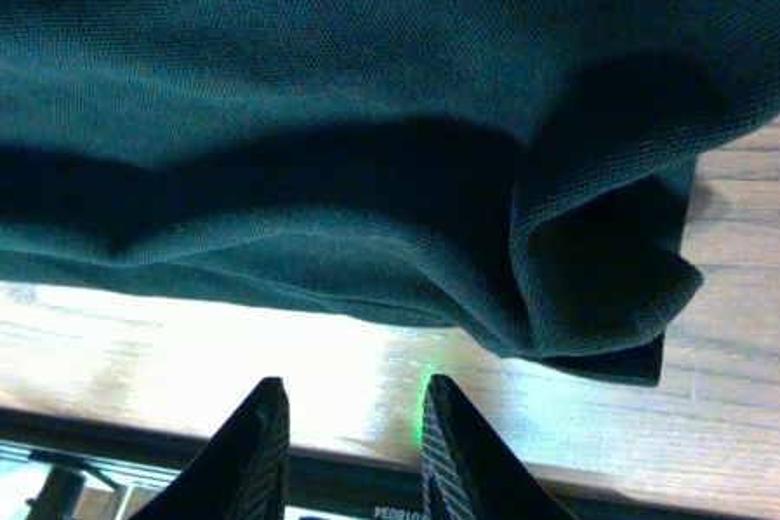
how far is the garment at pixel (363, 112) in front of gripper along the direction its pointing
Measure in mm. 54 mm.
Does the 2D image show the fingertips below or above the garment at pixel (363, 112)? Below.
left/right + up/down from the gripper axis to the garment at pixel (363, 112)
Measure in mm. 2 mm to the right; 39 mm up.
